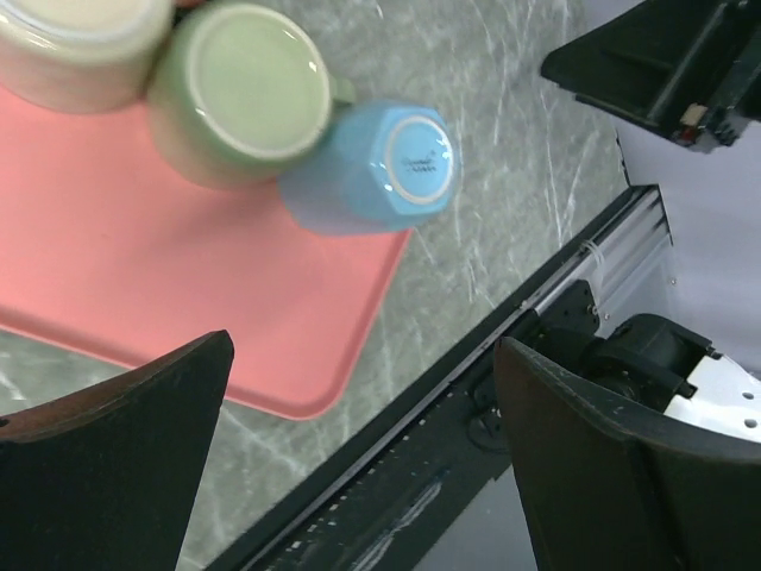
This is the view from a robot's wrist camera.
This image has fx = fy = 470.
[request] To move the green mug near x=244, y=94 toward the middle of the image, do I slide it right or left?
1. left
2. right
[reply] 2
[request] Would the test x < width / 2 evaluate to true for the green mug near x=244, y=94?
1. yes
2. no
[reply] 1
